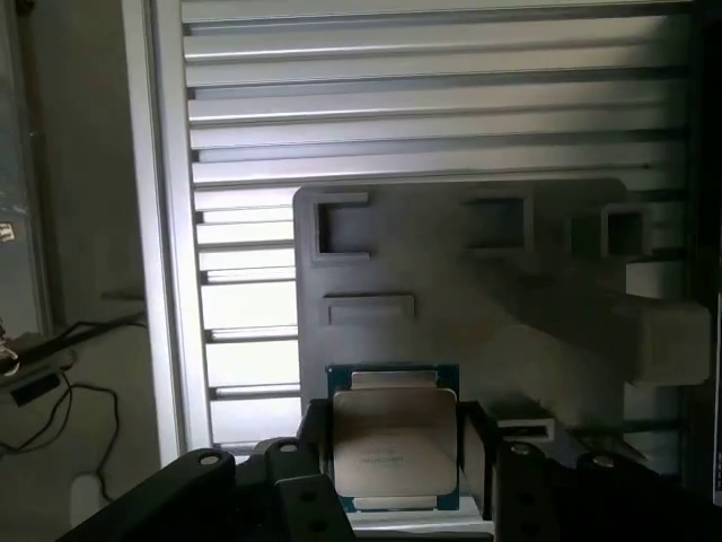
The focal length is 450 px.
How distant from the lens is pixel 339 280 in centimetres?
28.1

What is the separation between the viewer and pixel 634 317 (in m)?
0.15

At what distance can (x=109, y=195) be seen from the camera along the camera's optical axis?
43.02 inches

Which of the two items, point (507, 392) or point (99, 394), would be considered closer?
point (507, 392)

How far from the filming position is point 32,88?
1072 mm

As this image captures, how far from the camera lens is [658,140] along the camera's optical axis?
283mm

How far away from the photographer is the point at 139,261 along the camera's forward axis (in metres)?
1.10

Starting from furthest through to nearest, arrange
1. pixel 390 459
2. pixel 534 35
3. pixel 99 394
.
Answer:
pixel 99 394
pixel 534 35
pixel 390 459

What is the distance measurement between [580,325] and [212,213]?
221 mm

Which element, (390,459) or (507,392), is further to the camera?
(507,392)

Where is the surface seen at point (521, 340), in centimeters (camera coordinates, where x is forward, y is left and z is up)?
(28.7, -10.5, -4.2)

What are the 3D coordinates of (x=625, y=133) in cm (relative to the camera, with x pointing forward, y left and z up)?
(28.2, -17.0, 9.1)

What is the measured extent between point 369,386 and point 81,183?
3.961ft

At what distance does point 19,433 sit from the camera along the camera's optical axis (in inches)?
45.04

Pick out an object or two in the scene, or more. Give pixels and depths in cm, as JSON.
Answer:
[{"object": "cpu", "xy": [394, 438], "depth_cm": 13.5}]

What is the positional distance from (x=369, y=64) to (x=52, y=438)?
1309 mm

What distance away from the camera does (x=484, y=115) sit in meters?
0.28

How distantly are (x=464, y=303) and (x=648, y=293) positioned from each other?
12.5cm
